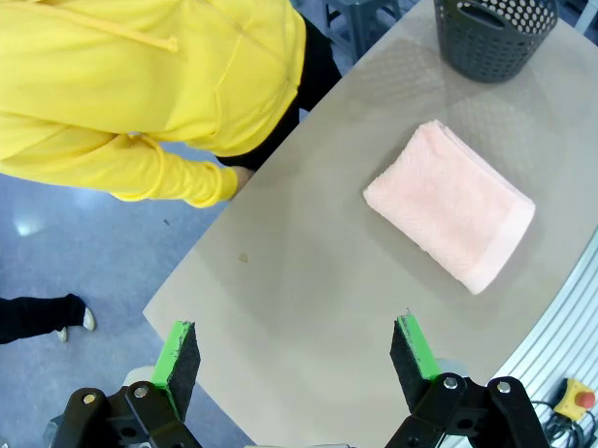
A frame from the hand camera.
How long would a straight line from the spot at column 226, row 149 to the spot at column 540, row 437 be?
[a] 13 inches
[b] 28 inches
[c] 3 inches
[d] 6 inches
b
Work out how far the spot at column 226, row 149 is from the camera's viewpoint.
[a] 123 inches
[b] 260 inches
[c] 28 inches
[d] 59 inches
c
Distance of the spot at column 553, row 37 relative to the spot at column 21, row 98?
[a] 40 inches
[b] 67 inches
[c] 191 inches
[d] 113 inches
a
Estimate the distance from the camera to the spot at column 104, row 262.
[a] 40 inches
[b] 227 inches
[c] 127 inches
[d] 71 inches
d
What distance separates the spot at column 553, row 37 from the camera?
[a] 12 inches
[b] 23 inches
b
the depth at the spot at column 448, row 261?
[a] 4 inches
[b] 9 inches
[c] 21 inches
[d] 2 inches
c
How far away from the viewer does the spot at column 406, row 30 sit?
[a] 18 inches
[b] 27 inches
b
